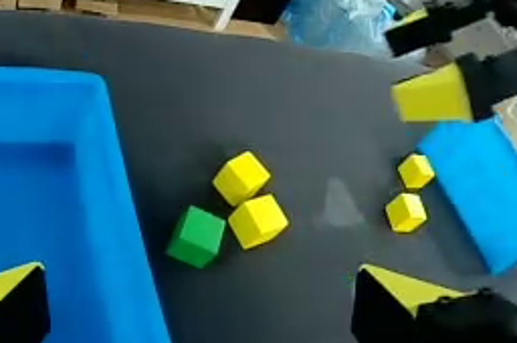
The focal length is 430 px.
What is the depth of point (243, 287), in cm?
30.5
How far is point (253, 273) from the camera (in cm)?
31.7
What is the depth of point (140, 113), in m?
0.384
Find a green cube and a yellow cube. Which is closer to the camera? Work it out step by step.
Green cube: pixel (194, 243), depth ≈ 28.5 cm
Yellow cube: pixel (257, 218), depth ≈ 31.8 cm
Comparison: 28.5 < 31.8
Answer: green cube
